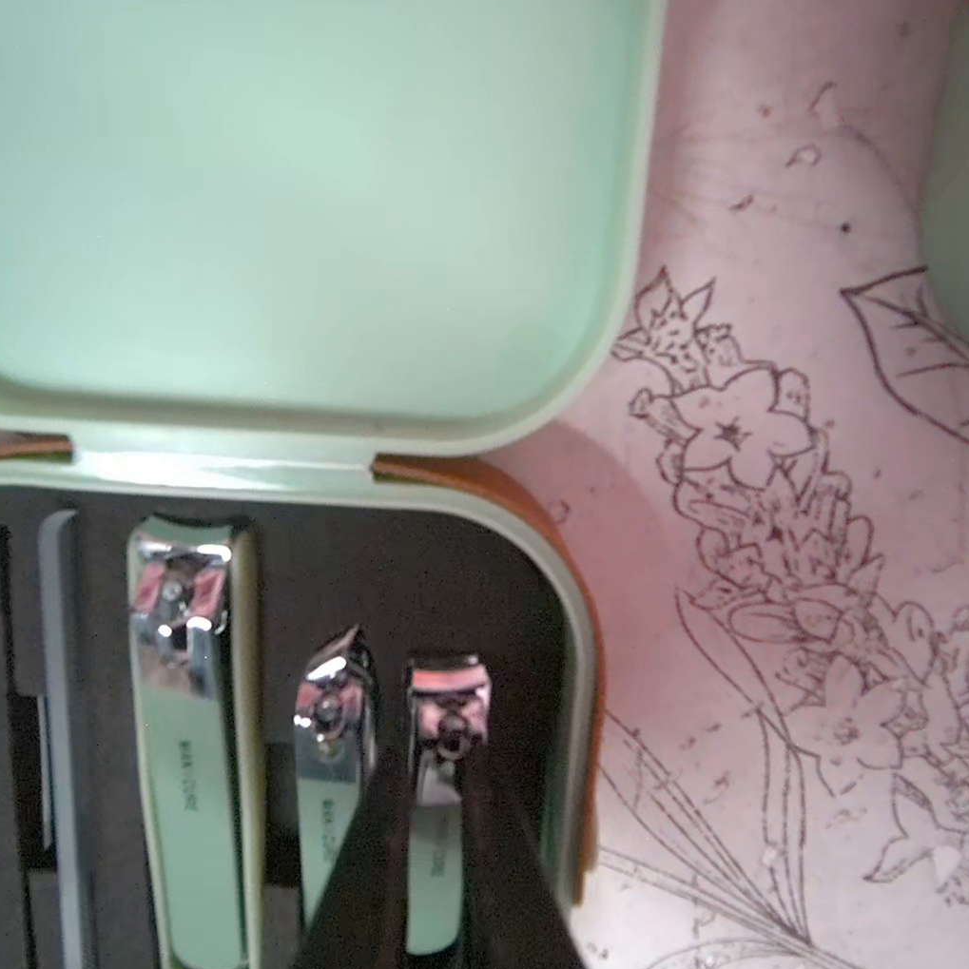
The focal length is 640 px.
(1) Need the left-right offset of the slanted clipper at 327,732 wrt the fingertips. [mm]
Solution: 17 mm left, roughly.
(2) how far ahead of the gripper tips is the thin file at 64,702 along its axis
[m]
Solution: Close to 0.009 m.
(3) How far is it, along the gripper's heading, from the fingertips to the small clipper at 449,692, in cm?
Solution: 0.9 cm in the pointing direction.
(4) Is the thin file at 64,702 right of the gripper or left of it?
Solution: Left.
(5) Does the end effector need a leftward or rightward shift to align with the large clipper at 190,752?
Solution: Looks like left.
